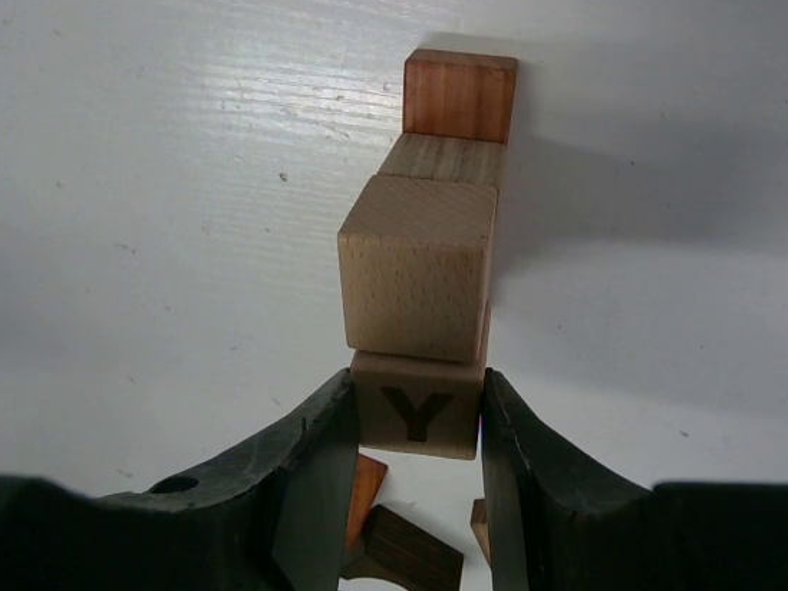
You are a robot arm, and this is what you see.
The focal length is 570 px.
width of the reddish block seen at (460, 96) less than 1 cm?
no
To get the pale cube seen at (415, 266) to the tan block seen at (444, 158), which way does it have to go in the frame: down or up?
up
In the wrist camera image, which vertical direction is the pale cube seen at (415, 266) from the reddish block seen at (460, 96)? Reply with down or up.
down
